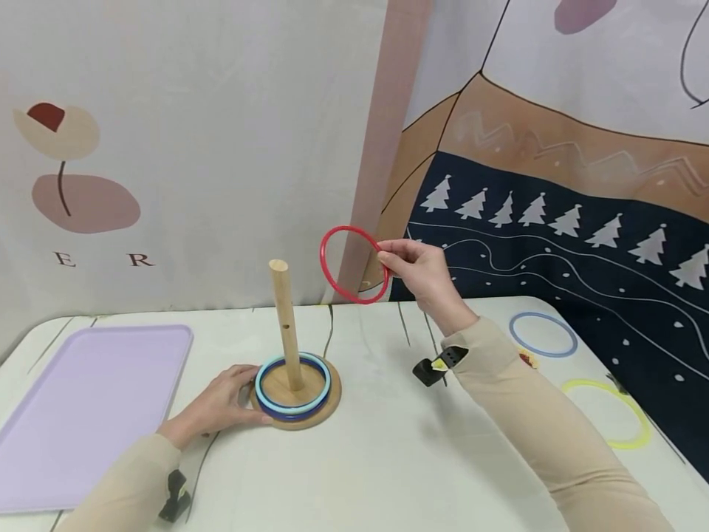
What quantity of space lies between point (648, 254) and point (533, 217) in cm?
17.3

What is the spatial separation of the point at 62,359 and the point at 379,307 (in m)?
0.548

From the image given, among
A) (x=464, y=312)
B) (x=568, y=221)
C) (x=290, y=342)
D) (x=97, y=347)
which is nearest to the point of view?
(x=464, y=312)

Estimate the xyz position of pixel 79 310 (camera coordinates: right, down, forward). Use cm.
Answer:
(-51.1, 9.1, 61.1)

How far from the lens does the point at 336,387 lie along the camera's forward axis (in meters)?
0.534

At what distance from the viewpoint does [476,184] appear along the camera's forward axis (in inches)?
22.87

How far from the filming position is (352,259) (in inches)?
24.47

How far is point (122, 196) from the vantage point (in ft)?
1.602

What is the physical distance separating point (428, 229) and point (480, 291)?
0.215 m

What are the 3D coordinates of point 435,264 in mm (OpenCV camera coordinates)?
(95, -2, 420)

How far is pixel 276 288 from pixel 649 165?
560mm

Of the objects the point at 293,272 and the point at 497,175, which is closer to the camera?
the point at 497,175

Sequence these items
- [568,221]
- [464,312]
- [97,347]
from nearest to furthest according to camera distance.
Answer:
[464,312], [97,347], [568,221]

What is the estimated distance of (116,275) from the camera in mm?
577

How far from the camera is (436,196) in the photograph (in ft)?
1.948

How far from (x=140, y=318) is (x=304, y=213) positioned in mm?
391

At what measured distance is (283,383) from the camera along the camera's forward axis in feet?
1.743

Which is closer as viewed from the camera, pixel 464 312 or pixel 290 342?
pixel 464 312

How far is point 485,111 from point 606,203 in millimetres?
261

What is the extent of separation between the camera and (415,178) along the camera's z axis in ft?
1.833

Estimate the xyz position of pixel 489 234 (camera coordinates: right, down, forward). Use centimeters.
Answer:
(24.5, -6.3, 65.4)

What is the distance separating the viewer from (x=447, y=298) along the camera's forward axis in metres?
0.392

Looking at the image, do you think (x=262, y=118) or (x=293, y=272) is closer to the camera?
(x=262, y=118)
